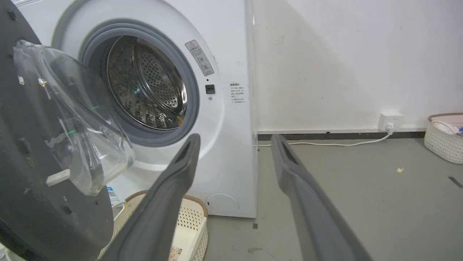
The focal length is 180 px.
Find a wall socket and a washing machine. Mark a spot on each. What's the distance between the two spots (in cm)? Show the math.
Wall socket: at (391, 117), depth: about 89.3 cm
Washing machine: at (166, 48), depth: about 40.4 cm
Offset in the image plane: about 99.7 cm
Depth offset = 89.3 - 40.4 = 48.9 cm
Total distance = sqrt(offset in the image plane^2 + depth offset^2) = sqrt(99.7^2 + 48.9^2) = 111.0 cm
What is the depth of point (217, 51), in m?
0.375
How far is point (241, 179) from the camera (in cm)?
53.7
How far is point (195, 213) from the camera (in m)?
0.584
